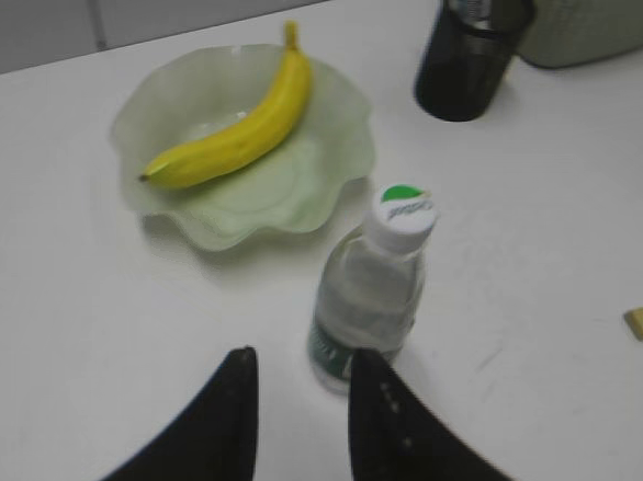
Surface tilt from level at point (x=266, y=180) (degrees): 3
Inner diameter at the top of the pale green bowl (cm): 19
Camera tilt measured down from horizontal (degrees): 55
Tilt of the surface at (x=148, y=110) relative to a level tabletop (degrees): 51
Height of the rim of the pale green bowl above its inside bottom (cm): 5
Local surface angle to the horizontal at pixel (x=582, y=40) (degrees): 83
